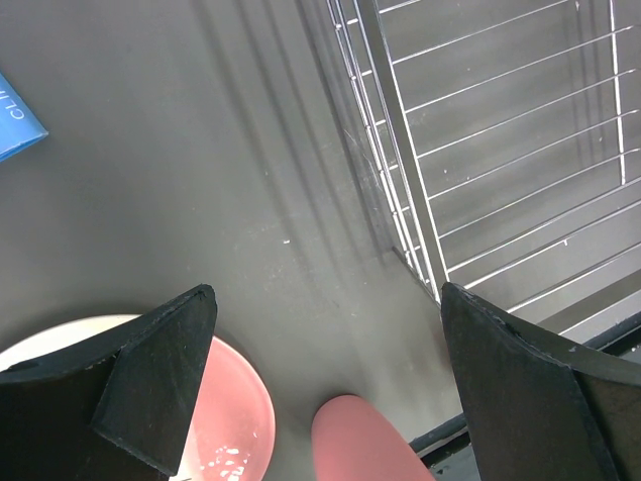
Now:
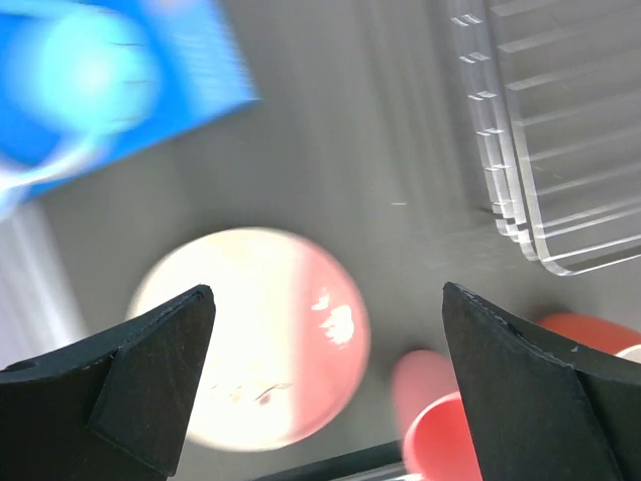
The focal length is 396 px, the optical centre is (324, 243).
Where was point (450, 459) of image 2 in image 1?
out of view
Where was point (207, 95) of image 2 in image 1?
out of view
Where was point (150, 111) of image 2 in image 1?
out of view
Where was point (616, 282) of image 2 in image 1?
[528, 273]
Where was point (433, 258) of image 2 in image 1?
[335, 295]
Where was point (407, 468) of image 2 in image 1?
out of view
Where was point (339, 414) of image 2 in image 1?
out of view
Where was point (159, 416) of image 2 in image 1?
on the gripper
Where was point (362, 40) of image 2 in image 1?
[186, 23]
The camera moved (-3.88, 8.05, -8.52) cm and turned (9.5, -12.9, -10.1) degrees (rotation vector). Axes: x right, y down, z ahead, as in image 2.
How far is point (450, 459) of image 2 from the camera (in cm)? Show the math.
Match in image 1: out of view, so can't triangulate
Estimated depth ≈ 30.2 cm
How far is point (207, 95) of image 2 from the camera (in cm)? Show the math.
Match in image 1: out of view, so can't triangulate
Estimated depth ≈ 33.0 cm
